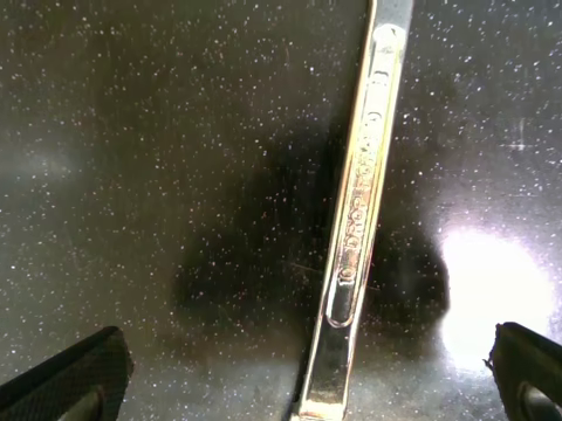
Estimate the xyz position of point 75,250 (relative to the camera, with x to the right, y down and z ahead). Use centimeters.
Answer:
(-6.4, 1.3, 12.2)

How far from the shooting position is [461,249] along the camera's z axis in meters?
0.11

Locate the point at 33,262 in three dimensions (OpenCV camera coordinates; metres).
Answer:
(-0.078, 0.016, 0.123)

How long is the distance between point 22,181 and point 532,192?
15.5cm

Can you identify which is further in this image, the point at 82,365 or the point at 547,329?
the point at 547,329

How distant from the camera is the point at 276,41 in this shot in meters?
0.11

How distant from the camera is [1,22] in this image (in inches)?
4.54

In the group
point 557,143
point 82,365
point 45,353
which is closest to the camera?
point 82,365

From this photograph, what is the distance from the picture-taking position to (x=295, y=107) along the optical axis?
0.11m

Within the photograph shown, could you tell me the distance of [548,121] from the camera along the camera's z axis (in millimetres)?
106

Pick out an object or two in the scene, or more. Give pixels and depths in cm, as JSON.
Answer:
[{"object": "silver wrench", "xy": [364, 199], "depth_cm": 11.2}]

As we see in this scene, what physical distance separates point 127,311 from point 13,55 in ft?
0.28

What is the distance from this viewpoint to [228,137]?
113mm

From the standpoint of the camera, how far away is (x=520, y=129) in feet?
0.35

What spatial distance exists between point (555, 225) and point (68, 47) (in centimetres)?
15.4

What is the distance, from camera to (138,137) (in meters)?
0.12

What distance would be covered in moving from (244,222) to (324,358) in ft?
0.16

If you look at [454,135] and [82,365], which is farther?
[454,135]
